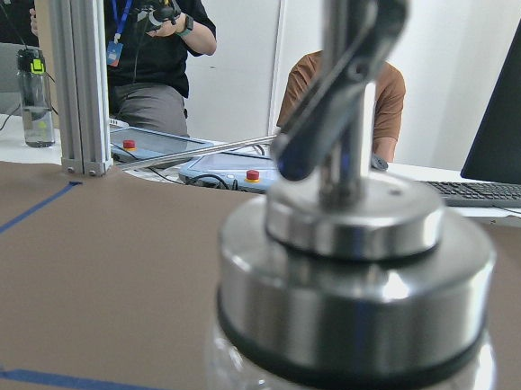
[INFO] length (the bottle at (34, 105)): 24cm
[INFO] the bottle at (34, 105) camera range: 104cm
